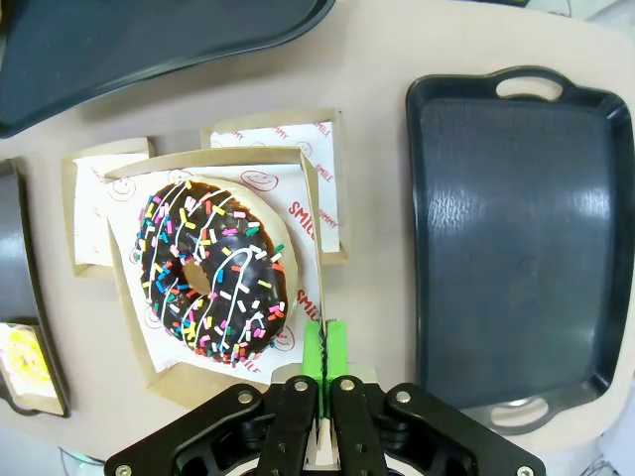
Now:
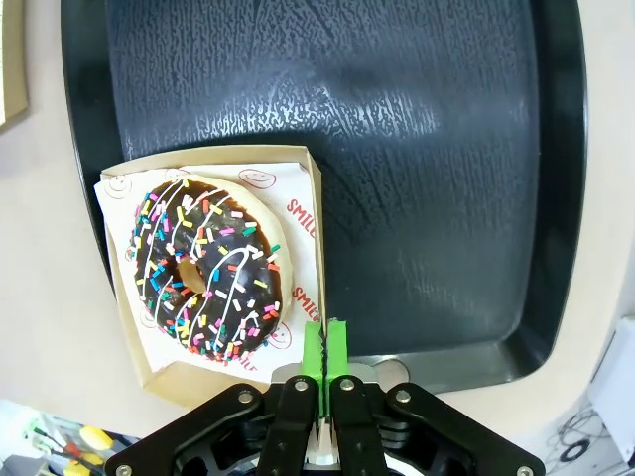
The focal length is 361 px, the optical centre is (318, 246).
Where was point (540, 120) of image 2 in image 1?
[611, 273]
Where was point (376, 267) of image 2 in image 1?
[542, 349]
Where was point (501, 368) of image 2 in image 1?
[588, 395]
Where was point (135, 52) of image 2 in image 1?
[447, 234]
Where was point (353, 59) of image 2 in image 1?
[549, 252]
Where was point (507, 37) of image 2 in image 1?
[604, 236]
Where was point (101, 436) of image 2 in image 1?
out of view
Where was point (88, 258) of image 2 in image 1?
[372, 355]
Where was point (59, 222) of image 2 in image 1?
[352, 331]
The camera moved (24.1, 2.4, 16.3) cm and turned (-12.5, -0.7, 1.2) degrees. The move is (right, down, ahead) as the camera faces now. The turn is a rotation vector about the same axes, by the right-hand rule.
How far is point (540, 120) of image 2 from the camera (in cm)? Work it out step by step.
In image 1: (611, 273)
Lens distortion: too large to triangulate
Estimated depth ≈ 17.3 cm
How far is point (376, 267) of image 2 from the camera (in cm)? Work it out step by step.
In image 1: (542, 349)
Lens distortion: too large to triangulate
Estimated depth ≈ 21.5 cm
